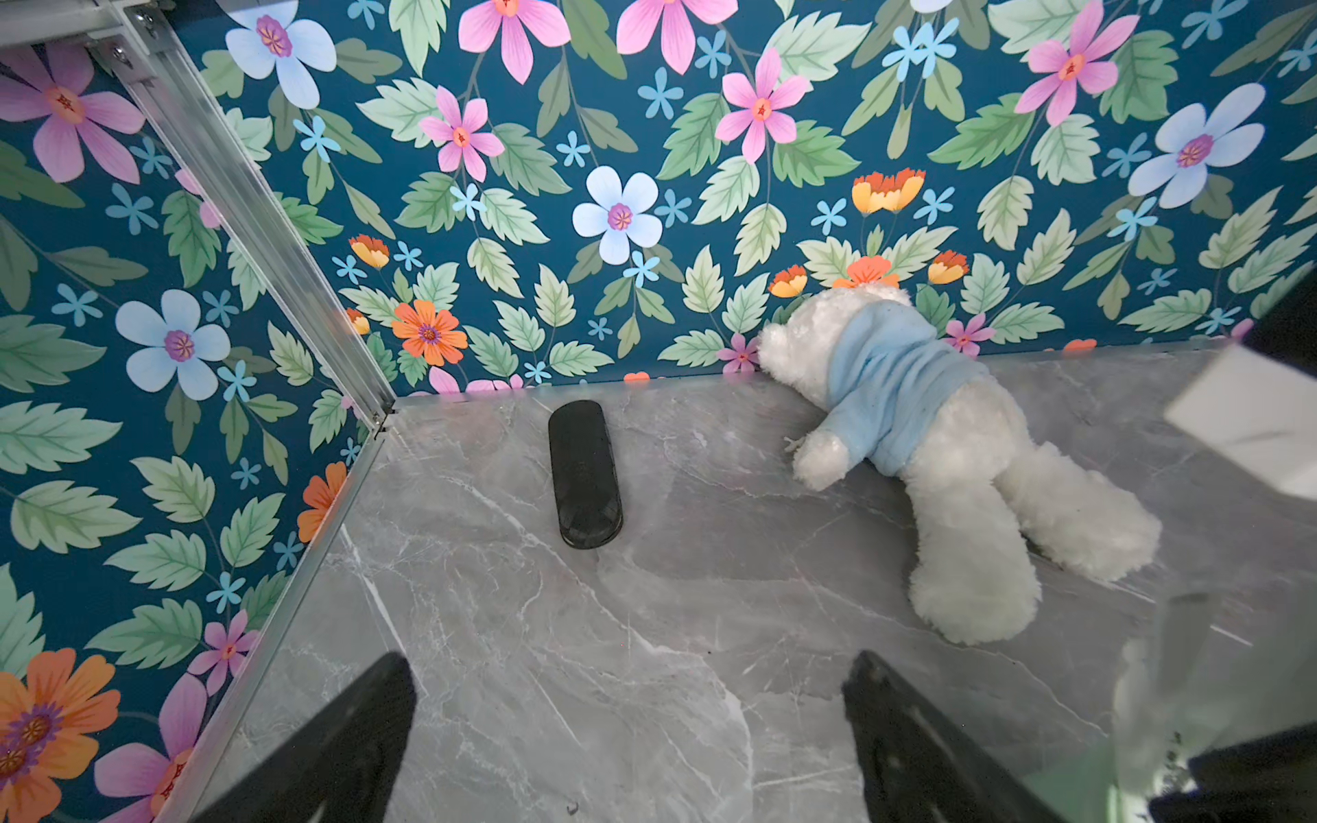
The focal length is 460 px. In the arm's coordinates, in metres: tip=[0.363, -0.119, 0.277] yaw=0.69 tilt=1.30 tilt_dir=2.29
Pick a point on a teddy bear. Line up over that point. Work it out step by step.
Teddy bear: pixel (927, 441)
Spot straight below the gripper: below the picture
Error right in the picture ≈ 0.205 m
Error up in the picture ≈ 0.208 m
Picture right, in the arm's axes = (cos(yaw), sin(yaw)) = (cos(0.69), sin(0.69)) = (0.771, 0.637)
Picture up, in the arm's axes = (-sin(yaw), cos(yaw)) = (-0.637, 0.771)
Move = error right · picture right + error up · picture up = 0.205 · (0.771, 0.637) + 0.208 · (-0.637, 0.771) = (0.026, 0.291) m
New position = tip + move = (0.363, -0.119) + (0.026, 0.291) = (0.389, 0.172) m
Length of the move = √(0.026² + 0.291²) = 0.292 m
Lined up before moving (within 0.02 m)? 0.292 ≥ 0.02, so no
